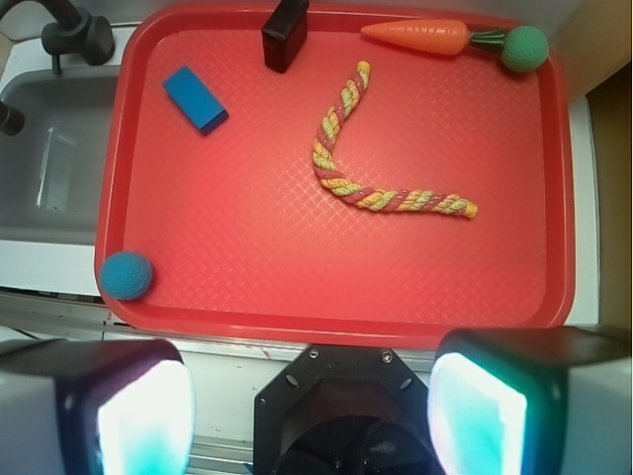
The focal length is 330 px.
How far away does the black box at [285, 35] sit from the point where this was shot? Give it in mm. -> 264
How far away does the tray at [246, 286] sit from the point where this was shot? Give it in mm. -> 282
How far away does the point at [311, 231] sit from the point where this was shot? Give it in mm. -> 285
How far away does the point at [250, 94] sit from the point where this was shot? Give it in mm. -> 299
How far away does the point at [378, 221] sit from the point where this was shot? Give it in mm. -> 284
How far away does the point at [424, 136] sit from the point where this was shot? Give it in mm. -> 290
